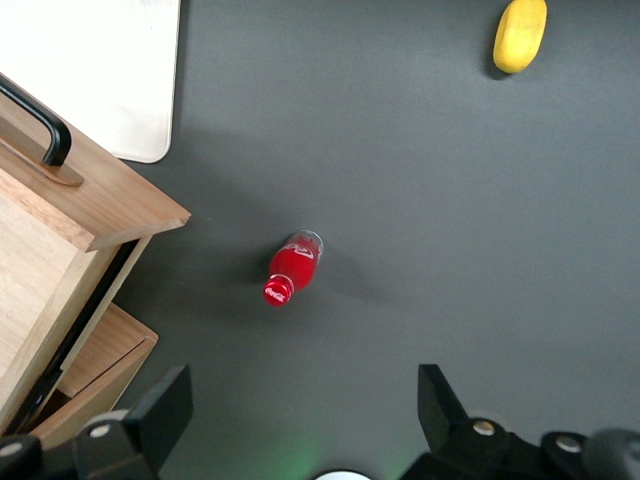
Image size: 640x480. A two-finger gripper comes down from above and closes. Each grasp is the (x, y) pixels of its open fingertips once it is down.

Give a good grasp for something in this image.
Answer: [[261, 271], [302, 294]]

